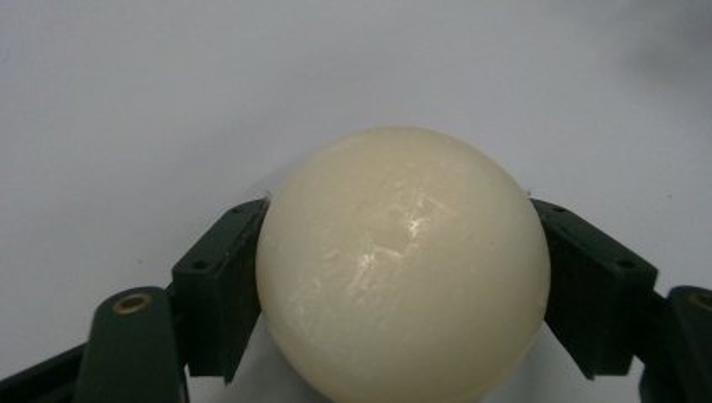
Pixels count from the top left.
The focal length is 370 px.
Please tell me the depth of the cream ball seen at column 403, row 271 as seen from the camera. 6.9cm
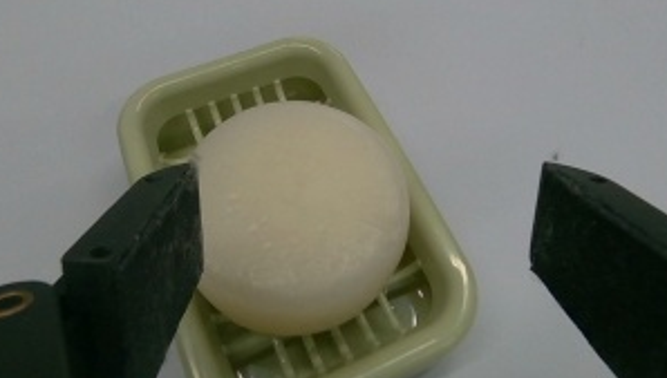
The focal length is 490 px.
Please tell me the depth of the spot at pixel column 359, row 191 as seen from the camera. 13.5cm
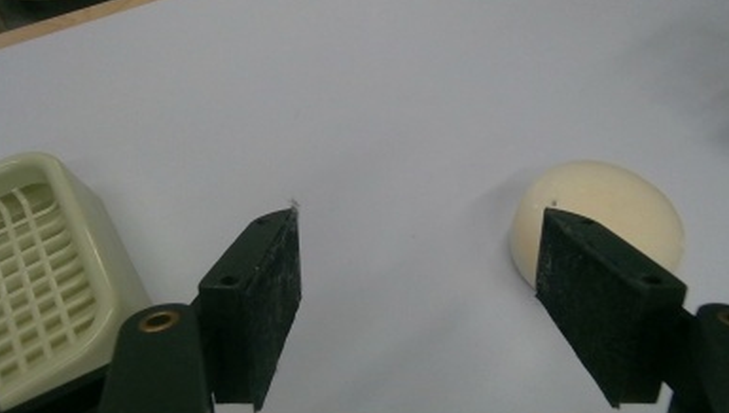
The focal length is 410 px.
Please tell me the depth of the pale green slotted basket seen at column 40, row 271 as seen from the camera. 18.4cm
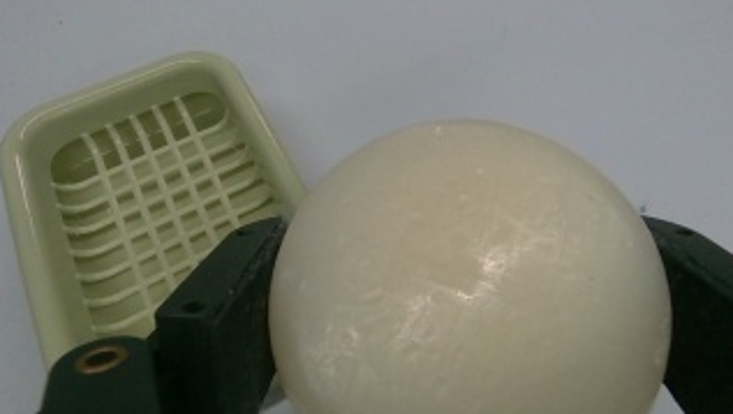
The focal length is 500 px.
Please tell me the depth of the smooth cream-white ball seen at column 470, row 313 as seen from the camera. 6.8cm
